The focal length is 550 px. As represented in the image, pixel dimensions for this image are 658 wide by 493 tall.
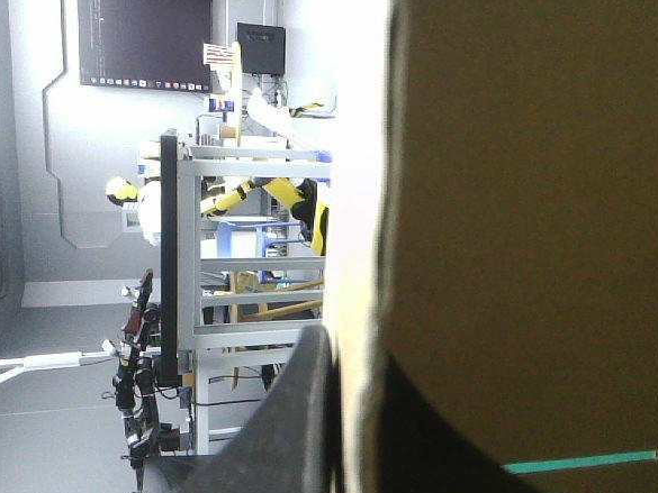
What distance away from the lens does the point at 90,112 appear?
3.73 meters

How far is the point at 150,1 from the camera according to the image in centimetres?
368.7

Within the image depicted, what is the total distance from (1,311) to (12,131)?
1172 millimetres

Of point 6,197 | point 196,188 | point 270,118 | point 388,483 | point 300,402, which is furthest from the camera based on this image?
point 6,197

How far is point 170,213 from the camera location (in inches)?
69.12

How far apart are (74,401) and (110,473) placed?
23.01 inches

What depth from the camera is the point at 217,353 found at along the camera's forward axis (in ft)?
6.21

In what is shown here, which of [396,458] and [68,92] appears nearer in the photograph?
[396,458]

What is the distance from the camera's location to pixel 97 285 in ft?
12.83

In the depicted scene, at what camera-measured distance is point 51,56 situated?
11.927 ft

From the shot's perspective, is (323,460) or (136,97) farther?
(136,97)

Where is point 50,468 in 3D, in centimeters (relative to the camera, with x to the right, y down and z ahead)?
(-122.1, 97.5, 252.1)

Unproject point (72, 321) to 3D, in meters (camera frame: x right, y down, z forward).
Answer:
(-1.690, 0.495, 3.741)

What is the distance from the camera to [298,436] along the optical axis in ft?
0.25

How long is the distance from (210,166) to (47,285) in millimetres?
2747

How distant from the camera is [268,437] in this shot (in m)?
0.08

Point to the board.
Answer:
(541, 262)

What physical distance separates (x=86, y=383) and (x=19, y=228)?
1.33m
